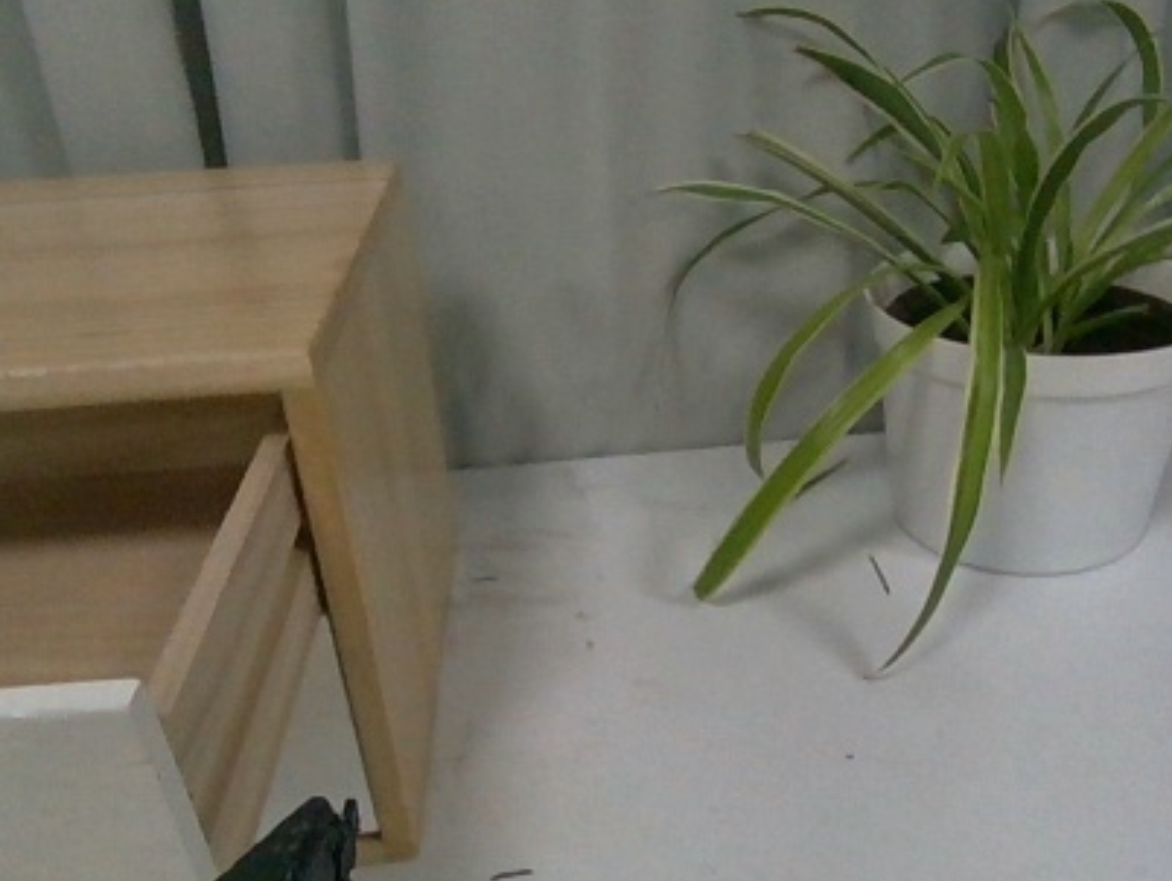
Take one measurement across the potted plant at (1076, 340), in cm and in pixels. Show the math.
True size ≈ 28.7 cm
Endpoints: (1070, 7), (1081, 567)
Apparent size = √((1081 − 1070)² + (567 − 7)²) = 560 px
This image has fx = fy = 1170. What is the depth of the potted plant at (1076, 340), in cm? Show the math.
Distance = focal length × true size / apparent size = 1170 × 28.7 / 560 = 60.0 cm
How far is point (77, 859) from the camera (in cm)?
21.9
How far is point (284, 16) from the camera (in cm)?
55.9
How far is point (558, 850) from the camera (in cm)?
45.3
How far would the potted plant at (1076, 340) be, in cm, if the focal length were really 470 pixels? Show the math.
Distance = focal length × true size / apparent size = 470 × 28.7 / 560 = 24.1 cm
